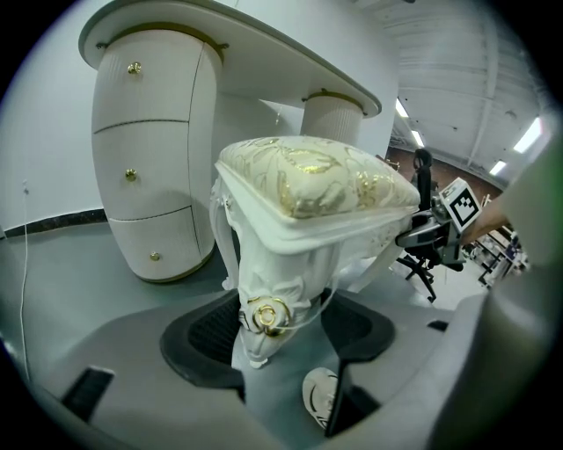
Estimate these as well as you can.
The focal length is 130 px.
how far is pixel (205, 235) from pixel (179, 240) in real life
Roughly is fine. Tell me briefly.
roughly 13 centimeters
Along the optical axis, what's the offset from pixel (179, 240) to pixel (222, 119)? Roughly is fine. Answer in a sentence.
It's 24 centimeters farther away.
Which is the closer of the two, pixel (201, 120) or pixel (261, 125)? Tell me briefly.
Pixel (201, 120).
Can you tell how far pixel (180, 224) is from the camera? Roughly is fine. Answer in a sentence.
I'd say 42 centimeters.
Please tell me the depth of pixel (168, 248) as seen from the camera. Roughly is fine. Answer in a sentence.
The camera is 41 centimeters from pixel (168, 248).
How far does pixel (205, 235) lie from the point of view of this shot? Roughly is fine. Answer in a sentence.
The camera is 56 centimeters from pixel (205, 235).
